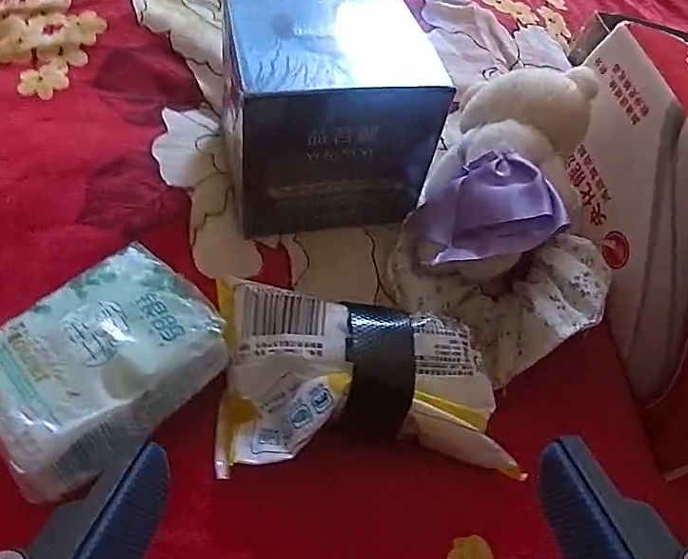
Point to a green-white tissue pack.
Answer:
[94,361]

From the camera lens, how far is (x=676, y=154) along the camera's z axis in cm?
19.3

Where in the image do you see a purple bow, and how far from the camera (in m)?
(503, 185), 0.195 m

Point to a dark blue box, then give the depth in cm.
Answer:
[332,113], 18.8 cm

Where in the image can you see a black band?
(356, 385)

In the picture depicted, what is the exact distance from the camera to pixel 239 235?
22.5 cm

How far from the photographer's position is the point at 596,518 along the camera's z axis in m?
0.09

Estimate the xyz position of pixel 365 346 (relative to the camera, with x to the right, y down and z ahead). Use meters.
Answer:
(0.006, 0.020, 0.171)

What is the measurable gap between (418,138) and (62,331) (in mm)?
137

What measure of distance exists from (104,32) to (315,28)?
0.12 meters

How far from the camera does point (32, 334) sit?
0.16 m

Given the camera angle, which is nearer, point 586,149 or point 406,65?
point 406,65

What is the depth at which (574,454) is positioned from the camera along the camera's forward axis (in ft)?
0.33

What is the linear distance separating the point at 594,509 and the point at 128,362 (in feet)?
0.42

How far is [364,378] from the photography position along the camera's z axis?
0.17 meters

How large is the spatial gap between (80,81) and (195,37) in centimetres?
6.1

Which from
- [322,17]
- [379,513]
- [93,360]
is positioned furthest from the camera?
[322,17]

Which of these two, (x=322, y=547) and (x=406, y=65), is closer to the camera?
(x=322, y=547)

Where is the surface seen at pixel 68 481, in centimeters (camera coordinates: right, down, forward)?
(-7.8, 5.6, 14.4)

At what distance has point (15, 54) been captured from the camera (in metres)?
0.23

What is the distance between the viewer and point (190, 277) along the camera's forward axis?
209 millimetres
